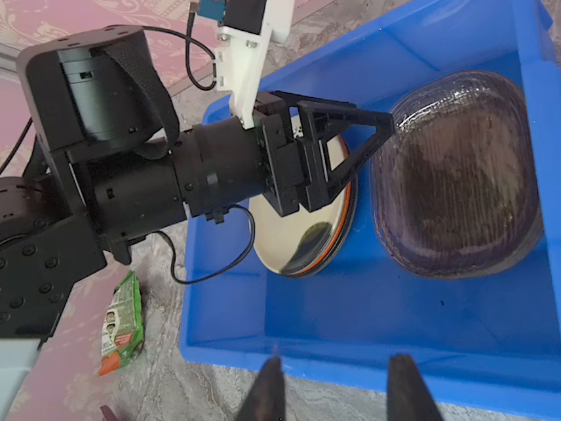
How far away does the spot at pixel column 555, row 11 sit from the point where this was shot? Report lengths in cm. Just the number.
30.7

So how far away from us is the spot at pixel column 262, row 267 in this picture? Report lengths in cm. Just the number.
52.6

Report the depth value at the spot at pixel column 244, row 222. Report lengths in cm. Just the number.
51.6

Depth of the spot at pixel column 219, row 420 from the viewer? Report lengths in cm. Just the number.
8.2

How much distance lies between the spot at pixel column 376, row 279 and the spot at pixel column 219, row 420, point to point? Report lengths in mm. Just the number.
342

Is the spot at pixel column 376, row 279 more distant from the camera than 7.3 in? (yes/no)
yes

